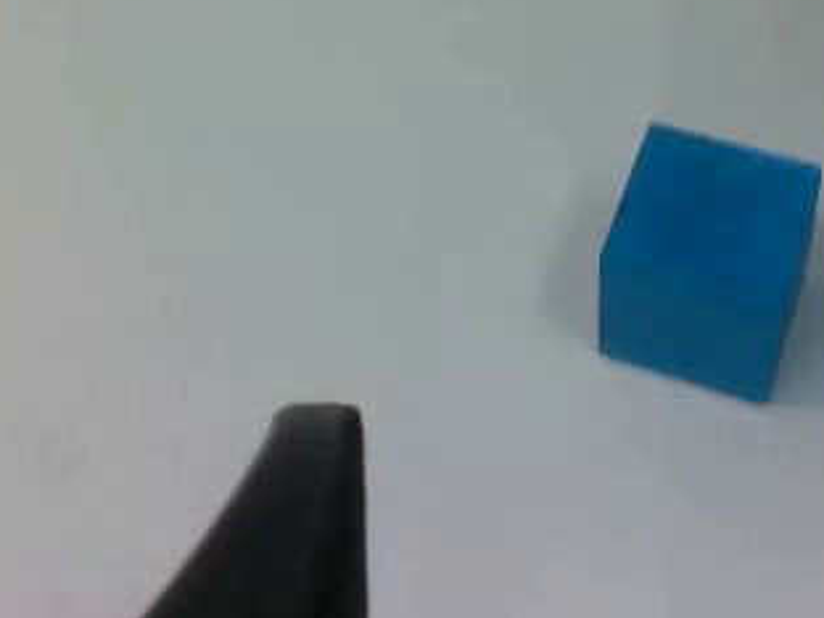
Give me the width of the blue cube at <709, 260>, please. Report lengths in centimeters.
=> 5.1
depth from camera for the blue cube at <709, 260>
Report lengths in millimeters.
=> 421
